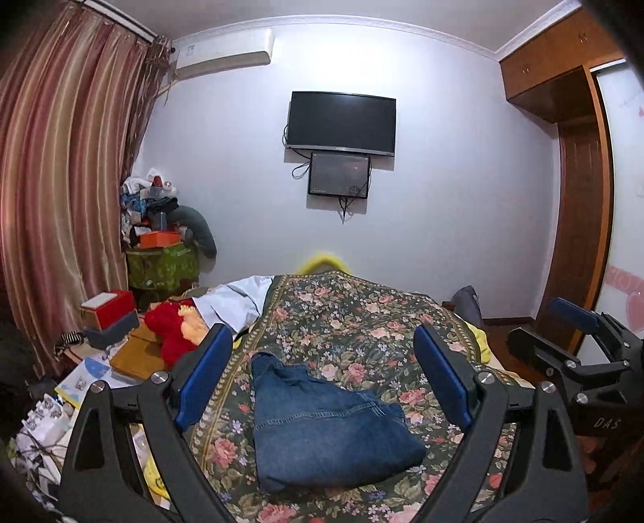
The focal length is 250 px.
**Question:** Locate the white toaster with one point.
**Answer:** no white toaster in view

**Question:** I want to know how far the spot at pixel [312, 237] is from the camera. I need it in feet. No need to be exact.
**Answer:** 6 feet

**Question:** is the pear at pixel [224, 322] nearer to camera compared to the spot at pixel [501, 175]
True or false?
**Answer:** not in frame

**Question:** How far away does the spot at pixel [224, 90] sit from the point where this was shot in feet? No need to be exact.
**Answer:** 5 feet

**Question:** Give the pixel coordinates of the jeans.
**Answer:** [322, 427]

